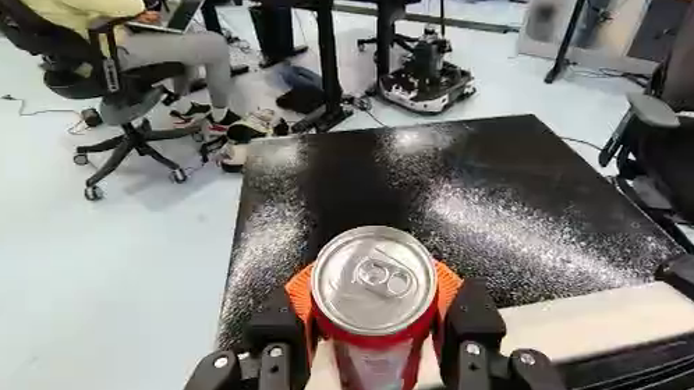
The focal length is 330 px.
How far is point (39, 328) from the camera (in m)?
1.127
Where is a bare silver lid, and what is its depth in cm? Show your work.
Location: (372, 280)
Endpoints: (311, 280), (435, 280)
Size in the image = 435 - 311 = 124 px
True size ≈ 5.7 cm
Distance from the camera = focal length · true size / size in the image = 330 · 5.7 / 124 = 15.2 cm
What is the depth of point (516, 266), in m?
0.327
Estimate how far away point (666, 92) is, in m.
1.085
